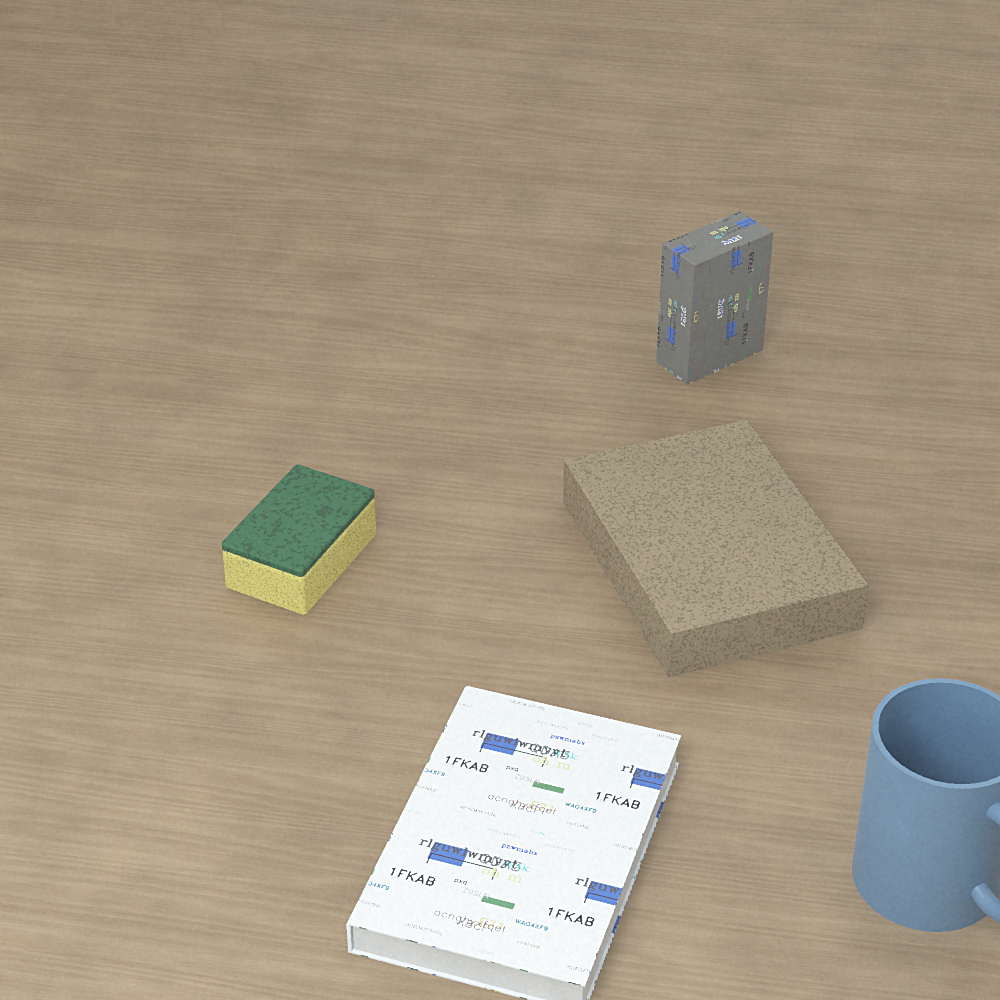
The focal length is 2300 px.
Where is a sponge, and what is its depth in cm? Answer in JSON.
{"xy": [299, 538], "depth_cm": 134.1}
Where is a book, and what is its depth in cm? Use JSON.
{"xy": [517, 848], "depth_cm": 117.1}
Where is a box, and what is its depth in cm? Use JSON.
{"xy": [713, 296], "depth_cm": 148.9}
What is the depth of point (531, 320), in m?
1.58
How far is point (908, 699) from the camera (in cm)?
115.1
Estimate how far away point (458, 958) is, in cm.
112.4
